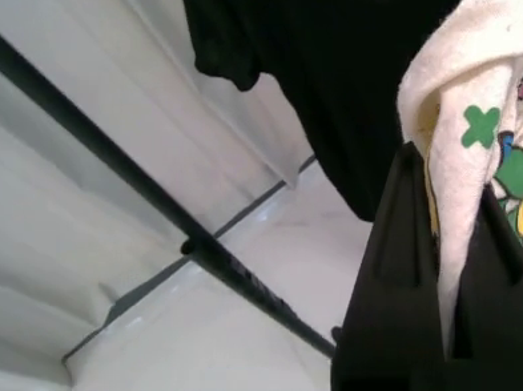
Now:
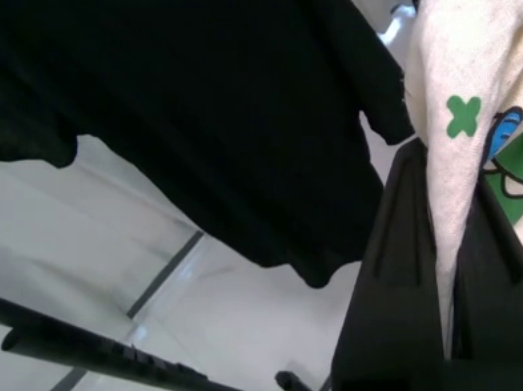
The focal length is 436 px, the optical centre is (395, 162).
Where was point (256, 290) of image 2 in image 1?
[325, 248]
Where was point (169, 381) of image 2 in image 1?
[275, 312]
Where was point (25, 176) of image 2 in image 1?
[156, 103]
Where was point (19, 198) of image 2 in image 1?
[147, 121]
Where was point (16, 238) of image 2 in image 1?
[138, 155]
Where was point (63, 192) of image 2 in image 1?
[181, 123]
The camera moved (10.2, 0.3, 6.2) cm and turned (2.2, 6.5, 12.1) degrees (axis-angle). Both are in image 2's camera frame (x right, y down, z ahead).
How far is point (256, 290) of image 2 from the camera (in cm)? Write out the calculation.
In image 1: (325, 248)
Lens distortion: small
Corrected for the turn = (325, 248) rotated by (-2.2, -6.5, -12.1) degrees = (295, 286)
Shift in x = 295 − 256 = 39 px
Pixels from centre = 295 − 395 = -100 px
Depth = (focal length × move right − pixels from centre × move ahead) ÷ shift = (436 × 10.2 − (-100) × 6.2) ÷ 39 = (4447.2 − (-620)) ÷ 39 = 5067.2 ÷ 39 = 129.9 cm
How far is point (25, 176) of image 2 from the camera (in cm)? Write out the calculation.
In image 1: (156, 103)
Lens distortion: too large to triangulate
Depth by eye ≈ 106.5 cm
